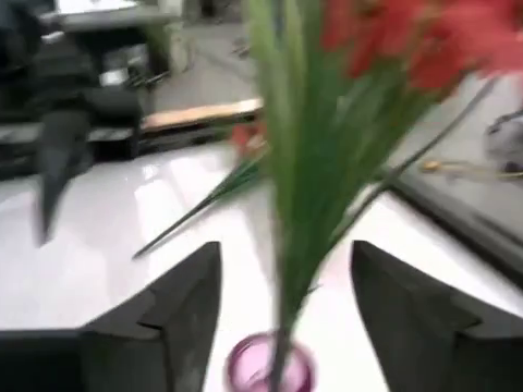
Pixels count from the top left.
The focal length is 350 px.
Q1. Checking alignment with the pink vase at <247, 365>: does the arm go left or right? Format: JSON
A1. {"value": "left"}

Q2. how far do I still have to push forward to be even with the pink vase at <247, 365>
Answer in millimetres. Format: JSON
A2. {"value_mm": 18}

